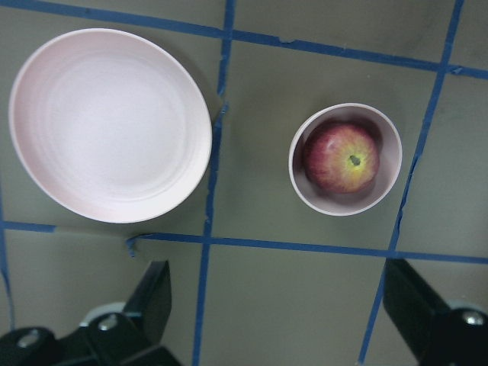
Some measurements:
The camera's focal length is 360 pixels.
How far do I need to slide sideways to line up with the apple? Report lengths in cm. 7.4 to the right
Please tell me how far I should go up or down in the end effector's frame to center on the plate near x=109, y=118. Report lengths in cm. 5.9 up
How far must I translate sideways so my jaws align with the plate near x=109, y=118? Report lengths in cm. 16.6 to the left
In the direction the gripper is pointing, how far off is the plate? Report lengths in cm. 23.3
